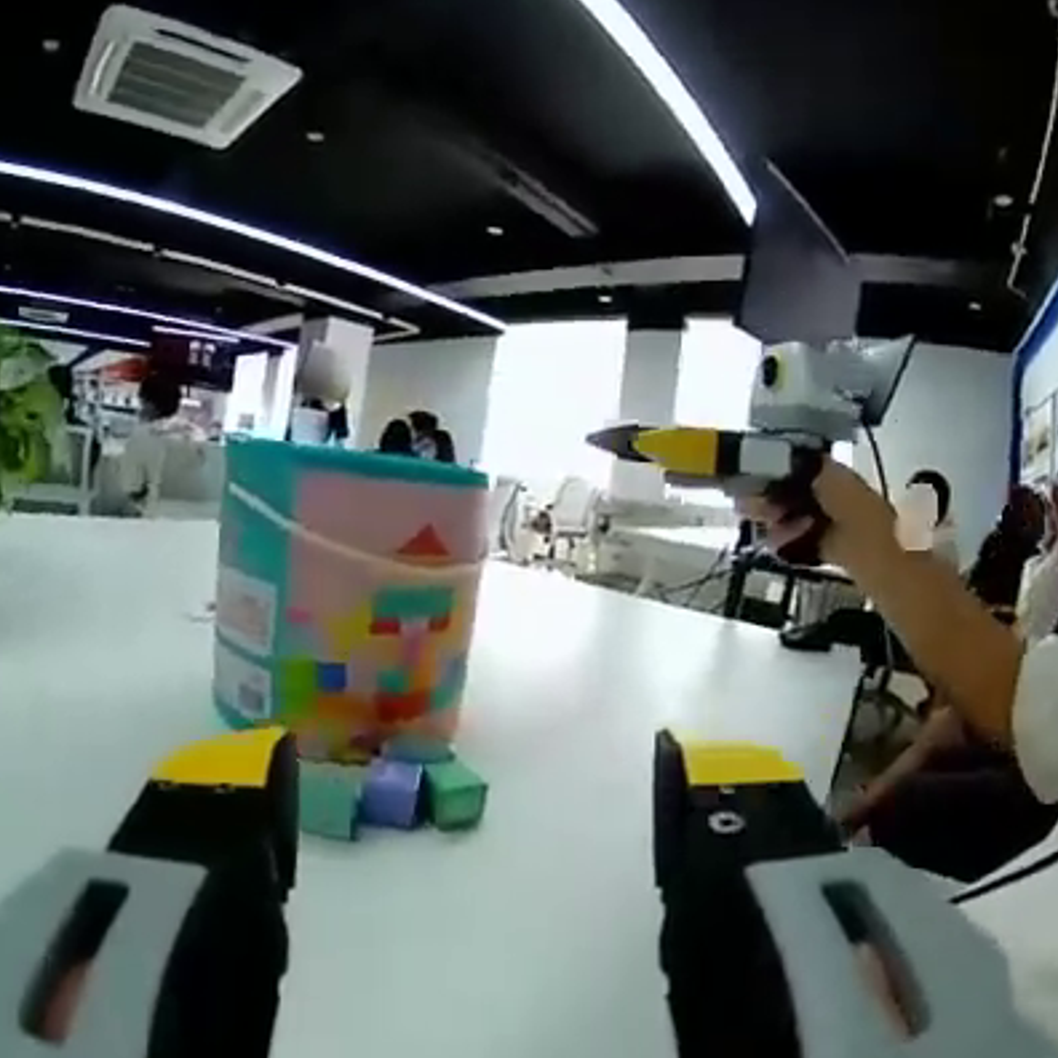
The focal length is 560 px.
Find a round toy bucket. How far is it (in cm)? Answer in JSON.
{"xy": [351, 551], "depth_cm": 31.9}
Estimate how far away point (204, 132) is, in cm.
223.4
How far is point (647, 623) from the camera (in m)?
0.800
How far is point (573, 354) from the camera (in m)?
5.526
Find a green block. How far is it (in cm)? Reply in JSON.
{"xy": [458, 789], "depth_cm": 27.6}
